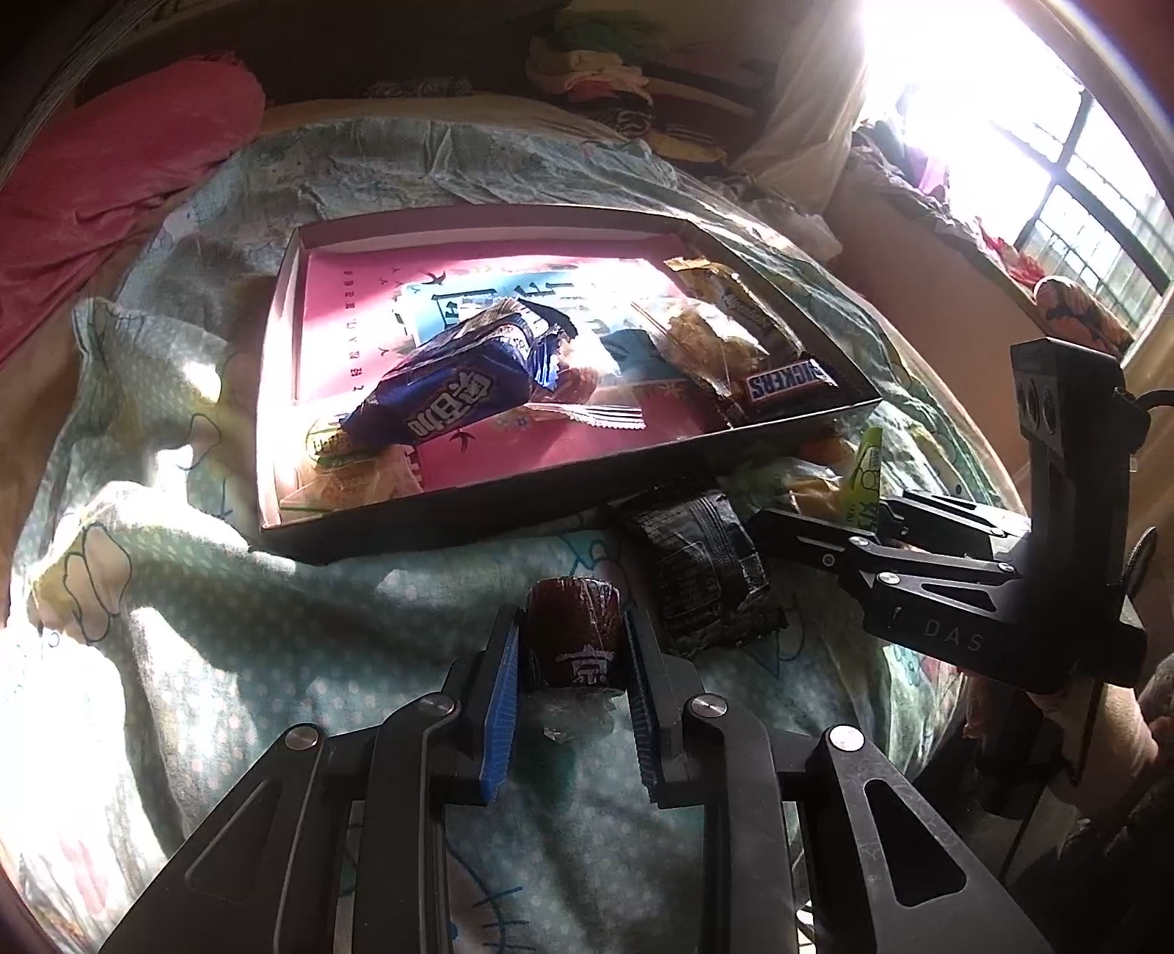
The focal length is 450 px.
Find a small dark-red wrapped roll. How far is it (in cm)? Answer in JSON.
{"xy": [574, 635], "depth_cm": 10.7}
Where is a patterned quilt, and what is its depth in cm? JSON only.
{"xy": [219, 624], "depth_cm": 10.1}
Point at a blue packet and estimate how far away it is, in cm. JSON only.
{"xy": [447, 392], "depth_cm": 12.3}
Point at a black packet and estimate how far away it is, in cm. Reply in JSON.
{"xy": [700, 569], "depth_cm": 14.7}
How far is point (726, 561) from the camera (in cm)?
15.0
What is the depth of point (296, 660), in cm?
10.6
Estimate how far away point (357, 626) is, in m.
0.116
